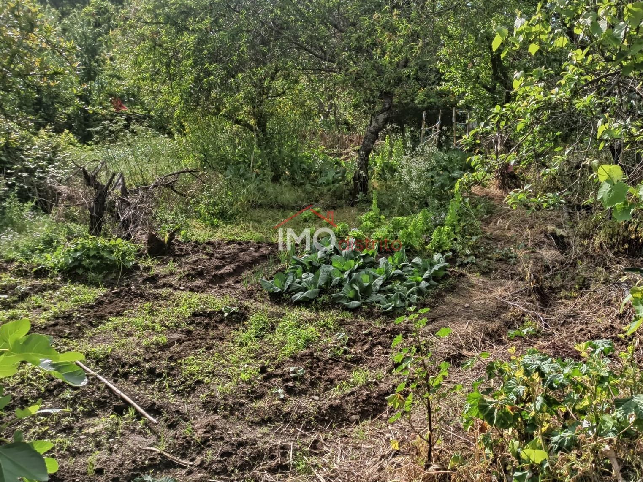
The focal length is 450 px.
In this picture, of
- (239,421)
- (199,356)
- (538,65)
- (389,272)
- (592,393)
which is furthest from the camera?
(538,65)

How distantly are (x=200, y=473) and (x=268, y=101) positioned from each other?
21.3ft

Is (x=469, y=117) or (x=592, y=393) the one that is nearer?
(x=592, y=393)

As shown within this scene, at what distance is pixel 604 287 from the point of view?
150 inches

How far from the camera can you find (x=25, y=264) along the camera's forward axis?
194 inches

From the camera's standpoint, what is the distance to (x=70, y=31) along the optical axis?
16364 millimetres

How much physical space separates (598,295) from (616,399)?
254 centimetres

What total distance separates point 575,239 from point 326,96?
15.3 ft

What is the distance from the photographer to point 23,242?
5319 mm

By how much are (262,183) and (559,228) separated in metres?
4.50

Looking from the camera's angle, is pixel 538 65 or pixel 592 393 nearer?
pixel 592 393

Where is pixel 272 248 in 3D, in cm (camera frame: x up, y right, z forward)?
(-9, -59, 563)

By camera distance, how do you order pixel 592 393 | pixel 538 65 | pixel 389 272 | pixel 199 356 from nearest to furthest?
1. pixel 592 393
2. pixel 199 356
3. pixel 389 272
4. pixel 538 65

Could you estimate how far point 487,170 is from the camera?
136 inches

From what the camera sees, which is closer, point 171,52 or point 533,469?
point 533,469

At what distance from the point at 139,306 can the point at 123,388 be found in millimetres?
1265

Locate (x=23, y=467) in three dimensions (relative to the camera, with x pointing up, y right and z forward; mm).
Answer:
(-349, -461, 725)

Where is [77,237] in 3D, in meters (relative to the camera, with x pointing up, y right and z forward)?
(0.04, -2.88, 5.47)

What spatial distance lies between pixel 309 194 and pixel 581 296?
4.74 metres

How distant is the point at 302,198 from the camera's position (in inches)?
299

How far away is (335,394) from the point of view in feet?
10.0

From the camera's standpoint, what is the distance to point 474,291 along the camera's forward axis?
4374mm

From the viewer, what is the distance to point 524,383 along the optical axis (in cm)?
181
